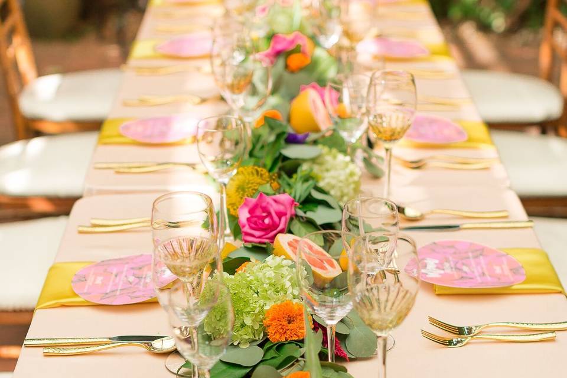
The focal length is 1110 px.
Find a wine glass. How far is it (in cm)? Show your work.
Position in the image: (323, 280)
Edges: (317, 231), (333, 360)
Size in the image = √((333 - 317)² + (360 - 231)²) = 130 px
Real size ≈ 16.5 cm
Depth = focal length · real size / size in the image = 1110 · 16.5 / 130 = 140.9 cm
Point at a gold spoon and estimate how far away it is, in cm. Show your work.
Position in the image: (148, 346)
Edges: (43, 352), (174, 344)
Size in the image = √((174 - 43)² + (352 - 344)²) = 131 px
Real size ≈ 18.4 cm
Depth = focal length · real size / size in the image = 1110 · 18.4 / 131 = 155.9 cm
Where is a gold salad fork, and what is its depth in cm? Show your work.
Position in the image: (487, 336)
Edges: (423, 336), (554, 336)
Size in the image = 554 - 423 = 131 px
Real size ≈ 18.6 cm
Depth = focal length · real size / size in the image = 1110 · 18.6 / 131 = 157.6 cm
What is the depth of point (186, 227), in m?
1.53
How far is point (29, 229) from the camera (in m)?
2.36
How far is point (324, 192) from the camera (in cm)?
182.1
